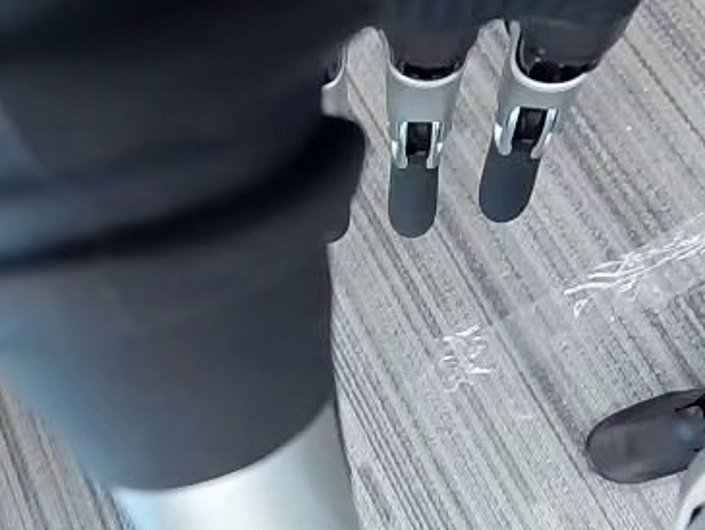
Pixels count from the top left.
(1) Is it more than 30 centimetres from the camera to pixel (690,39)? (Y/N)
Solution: Y
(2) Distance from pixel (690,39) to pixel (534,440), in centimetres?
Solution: 40.1
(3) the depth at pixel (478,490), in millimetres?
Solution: 557
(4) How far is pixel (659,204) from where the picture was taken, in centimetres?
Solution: 57.0
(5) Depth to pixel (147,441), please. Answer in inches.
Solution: 2.0
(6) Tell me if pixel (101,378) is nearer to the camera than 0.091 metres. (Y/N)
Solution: Y
